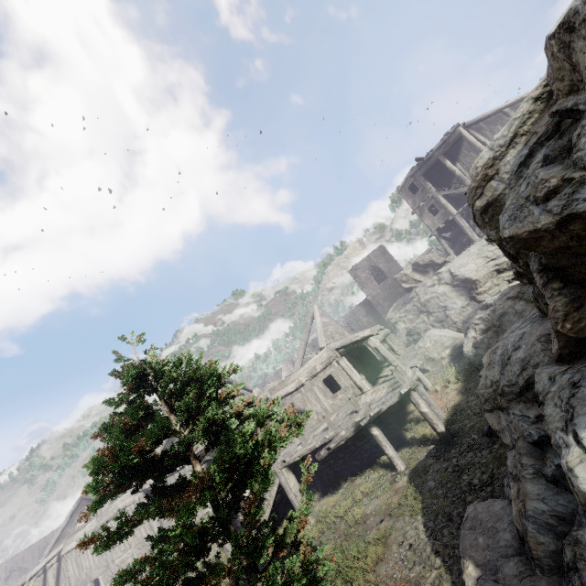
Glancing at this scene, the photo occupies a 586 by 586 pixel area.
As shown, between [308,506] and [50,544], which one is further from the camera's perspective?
[50,544]

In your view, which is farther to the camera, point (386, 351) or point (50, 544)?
point (50, 544)

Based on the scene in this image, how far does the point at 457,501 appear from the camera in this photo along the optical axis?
319 inches

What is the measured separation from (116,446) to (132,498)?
64.1 ft

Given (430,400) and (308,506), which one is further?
(430,400)

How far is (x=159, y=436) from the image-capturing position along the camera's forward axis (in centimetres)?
538

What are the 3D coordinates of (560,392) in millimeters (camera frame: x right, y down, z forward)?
(3285, 1219, 3594)

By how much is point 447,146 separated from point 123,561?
3932cm

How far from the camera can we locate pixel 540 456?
17.3 ft

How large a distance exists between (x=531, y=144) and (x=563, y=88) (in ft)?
2.05

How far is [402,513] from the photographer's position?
9.16 m

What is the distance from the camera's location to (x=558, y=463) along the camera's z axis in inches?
192

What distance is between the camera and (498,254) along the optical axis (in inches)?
774

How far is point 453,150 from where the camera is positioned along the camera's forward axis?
2628 centimetres

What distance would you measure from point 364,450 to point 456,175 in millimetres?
22881

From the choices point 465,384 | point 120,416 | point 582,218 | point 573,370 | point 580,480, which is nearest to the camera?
point 580,480

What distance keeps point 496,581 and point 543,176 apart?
20.4 feet

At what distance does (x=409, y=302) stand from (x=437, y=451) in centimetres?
1616

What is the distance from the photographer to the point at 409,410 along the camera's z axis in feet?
55.7

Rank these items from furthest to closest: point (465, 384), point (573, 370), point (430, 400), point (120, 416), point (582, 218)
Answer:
1. point (465, 384)
2. point (430, 400)
3. point (120, 416)
4. point (573, 370)
5. point (582, 218)

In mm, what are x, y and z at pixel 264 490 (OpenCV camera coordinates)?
(-483, 3301, 4902)

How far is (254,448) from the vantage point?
5.44 meters

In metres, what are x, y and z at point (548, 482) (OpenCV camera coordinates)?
(4.31, 3.20, 4.94)
